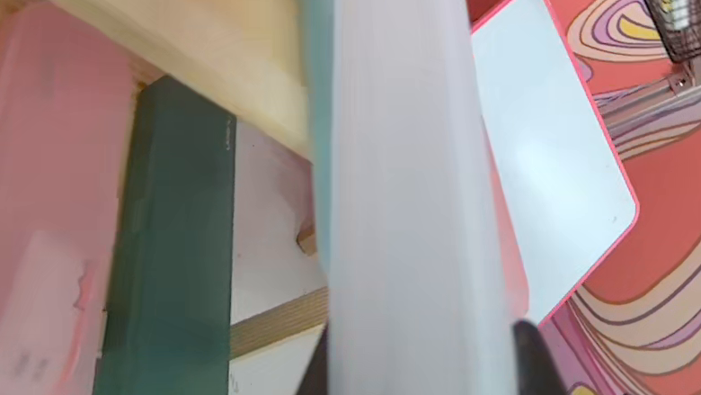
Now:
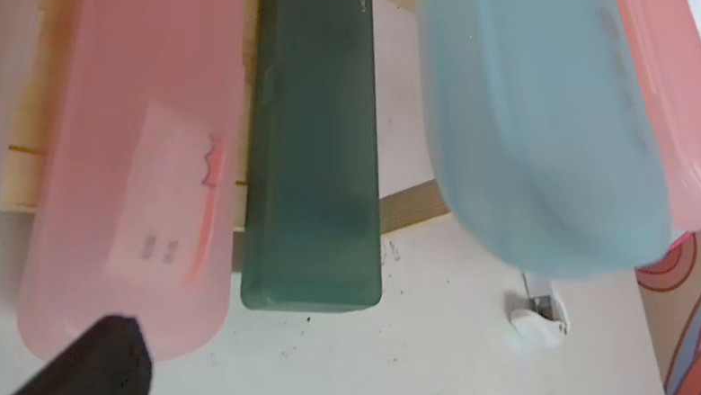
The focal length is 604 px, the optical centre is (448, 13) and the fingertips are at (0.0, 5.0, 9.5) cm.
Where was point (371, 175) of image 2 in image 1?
[225, 303]
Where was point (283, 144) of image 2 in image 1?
[148, 271]
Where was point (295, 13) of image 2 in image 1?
[166, 151]
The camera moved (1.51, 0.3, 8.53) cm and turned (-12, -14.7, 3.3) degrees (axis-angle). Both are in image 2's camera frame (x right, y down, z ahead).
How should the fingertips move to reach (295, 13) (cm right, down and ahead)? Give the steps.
In image 1: (166, 151)
Lens distortion: small
Corrected for the turn = (166, 151) rotated by (12, 14.7, -3.3) degrees = (347, 26)
Disparity in x = 347 − 295 = 52 px
Pixels from centre = 347 − 448 = -101 px
Depth = (focal length × move right − pixels from centre × move ahead) ÷ disparity = (604 × 1.51 − (-101) × 8.53) ÷ 52 = (912.04 − (-861.53)) ÷ 52 = 1773.57 ÷ 52 = 34.1 cm
Right of the camera = (x − centre x) × depth ÷ focal length = (295 − 448) × 34.1 ÷ 604 = -8.6 cm
Down from the camera = (y − centre y) × depth ÷ focal length = (13 − 13) × 34.1 ÷ 604 = 0.0 cm
From the fingertips = (right, down, depth) − fingertips = (-8.6, 0.0, 34.1) − (0.0, 5.0, 9.5) = (-8.6, -5.0, 24.6) cm
Between the fingers? no
